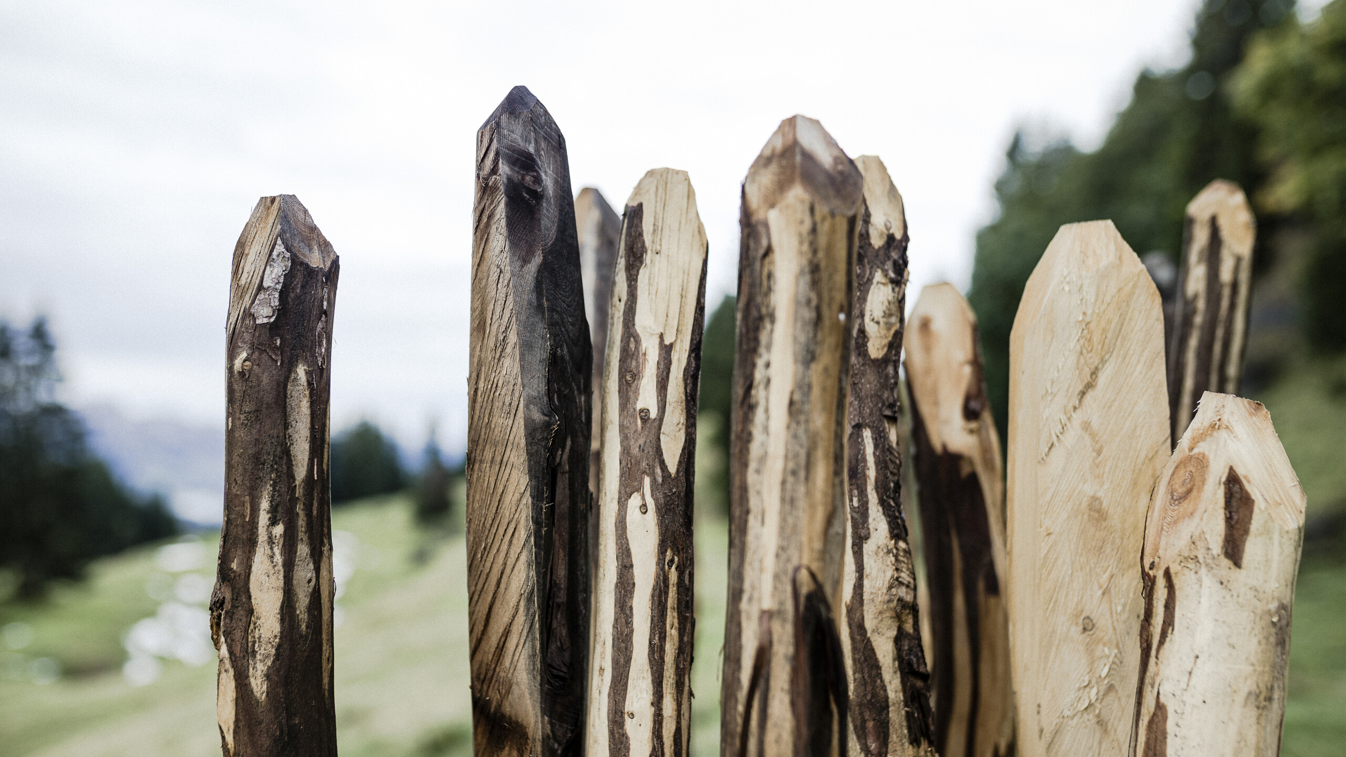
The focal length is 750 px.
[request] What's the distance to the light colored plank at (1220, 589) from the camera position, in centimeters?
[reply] 42.1
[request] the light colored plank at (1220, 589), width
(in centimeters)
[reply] 8.4
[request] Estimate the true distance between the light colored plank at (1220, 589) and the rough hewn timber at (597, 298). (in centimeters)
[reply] 48.8
